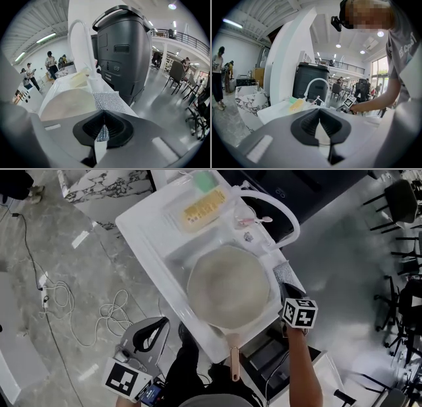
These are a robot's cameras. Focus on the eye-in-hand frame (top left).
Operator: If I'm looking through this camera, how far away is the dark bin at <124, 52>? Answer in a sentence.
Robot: Its depth is about 29.9 cm.
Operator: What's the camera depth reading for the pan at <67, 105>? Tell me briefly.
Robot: Close to 23.8 cm.
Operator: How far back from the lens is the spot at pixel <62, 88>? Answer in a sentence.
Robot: It's roughly 36.1 cm from the lens.
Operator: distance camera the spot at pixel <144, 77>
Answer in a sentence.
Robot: It's roughly 44.5 cm from the lens.
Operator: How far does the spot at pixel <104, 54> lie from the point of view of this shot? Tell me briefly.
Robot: Close to 46.6 cm.
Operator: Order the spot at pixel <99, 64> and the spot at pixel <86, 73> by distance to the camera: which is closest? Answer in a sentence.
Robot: The spot at pixel <86, 73> is nearer the lens.
